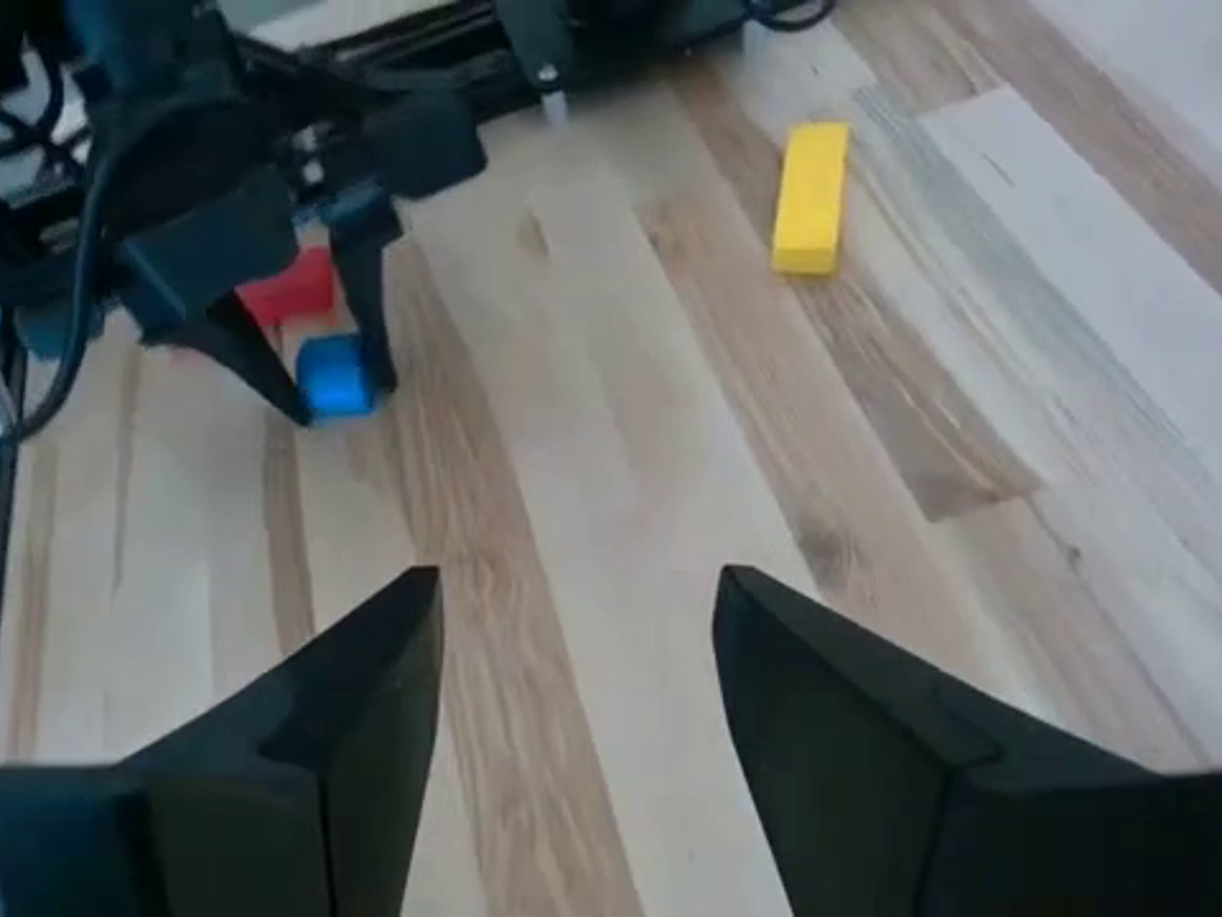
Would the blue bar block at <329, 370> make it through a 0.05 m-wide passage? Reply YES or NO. YES
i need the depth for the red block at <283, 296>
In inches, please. approx. 15.7 in
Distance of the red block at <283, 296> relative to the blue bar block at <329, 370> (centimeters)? approx. 6.6 cm
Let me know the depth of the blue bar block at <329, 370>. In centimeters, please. approx. 35.9 cm
